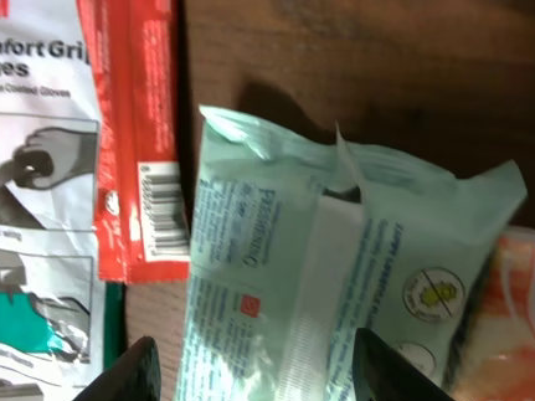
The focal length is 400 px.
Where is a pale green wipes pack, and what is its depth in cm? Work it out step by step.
Pixel: (345, 234)
Endpoints: (190, 276), (465, 305)
Apparent span = sqrt((465 - 190)^2 + (305 - 276)^2) = 277 px
Actual span: about 6.8 cm
Distance from the camera = focal length * actual span / apparent span = 400 * 6.8 / 277 = 9.8 cm
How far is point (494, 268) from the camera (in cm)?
8.6
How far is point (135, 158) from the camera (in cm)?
12.0
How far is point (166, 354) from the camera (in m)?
0.147
